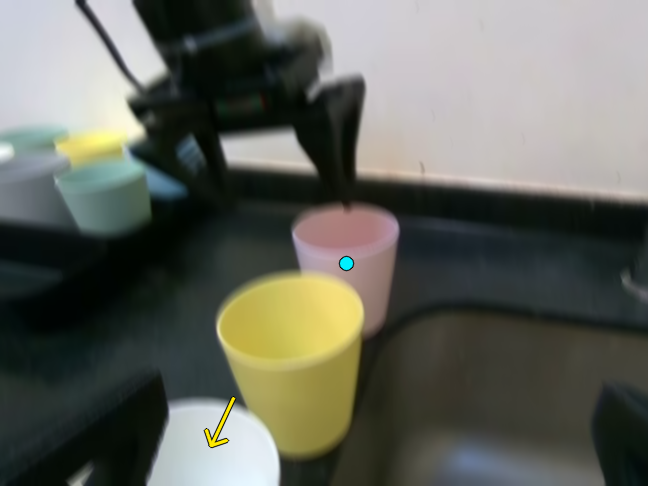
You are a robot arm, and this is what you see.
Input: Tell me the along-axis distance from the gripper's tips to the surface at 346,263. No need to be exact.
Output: Around 7 inches
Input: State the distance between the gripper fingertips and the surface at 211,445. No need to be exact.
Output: Around 5 inches
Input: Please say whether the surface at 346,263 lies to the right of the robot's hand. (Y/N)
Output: N
